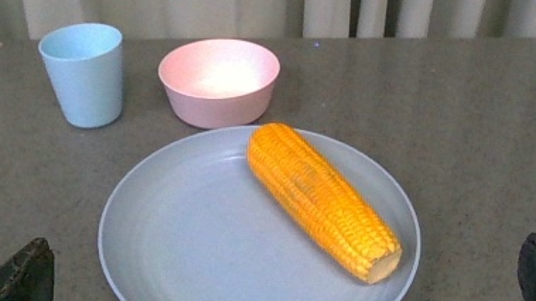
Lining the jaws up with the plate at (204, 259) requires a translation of 0.033 meters left and 0.217 meters down.
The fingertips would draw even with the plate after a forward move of 0.227 meters.
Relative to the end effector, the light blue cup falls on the left.
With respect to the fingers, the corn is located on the right.
